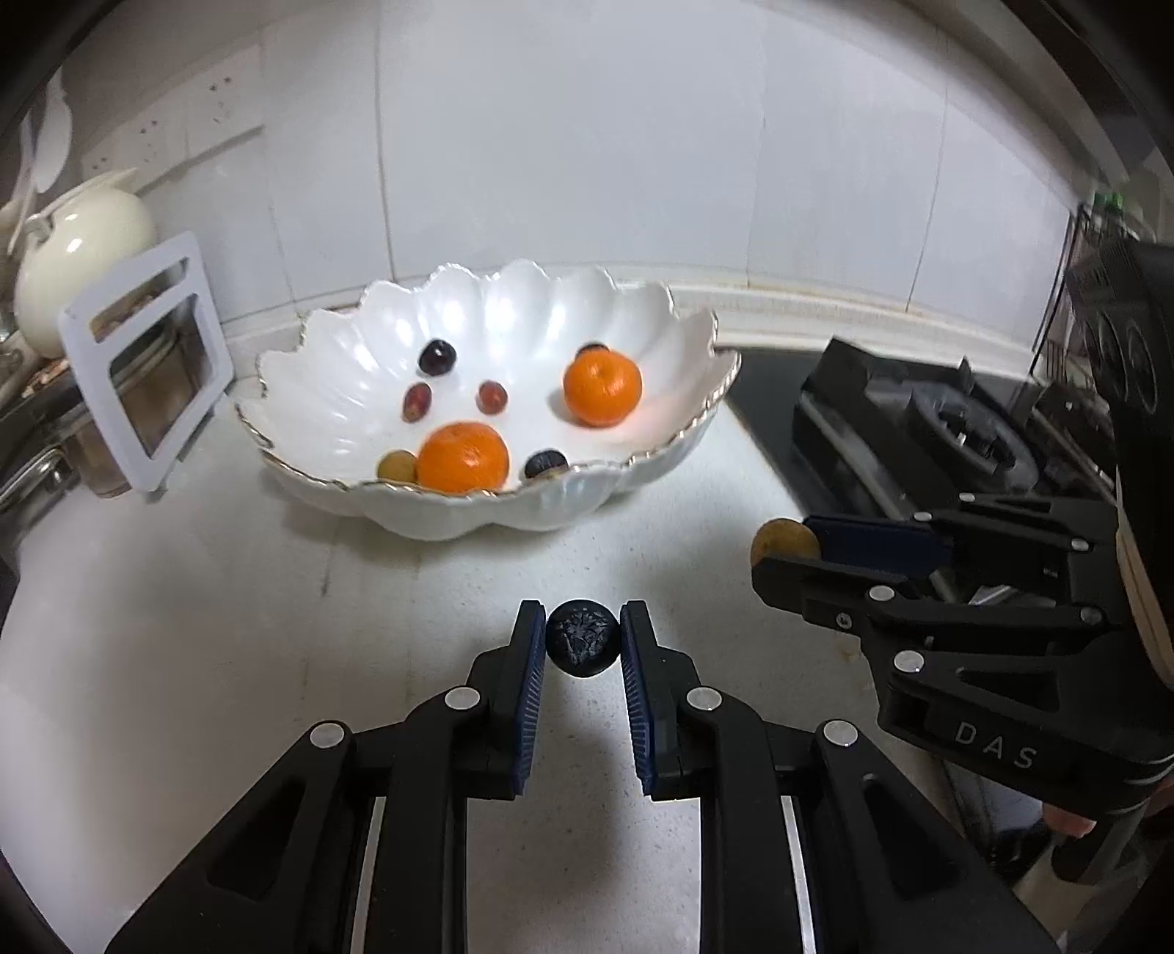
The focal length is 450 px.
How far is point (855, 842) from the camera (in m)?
0.039
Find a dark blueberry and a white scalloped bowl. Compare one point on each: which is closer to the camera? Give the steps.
Dark blueberry: at (580, 630), depth ~ 11.8 cm
White scalloped bowl: at (323, 422), depth ~ 24.1 cm
Depths: 11.8 < 24.1
Closer: dark blueberry
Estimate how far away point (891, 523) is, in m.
0.127
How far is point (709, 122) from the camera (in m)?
0.281
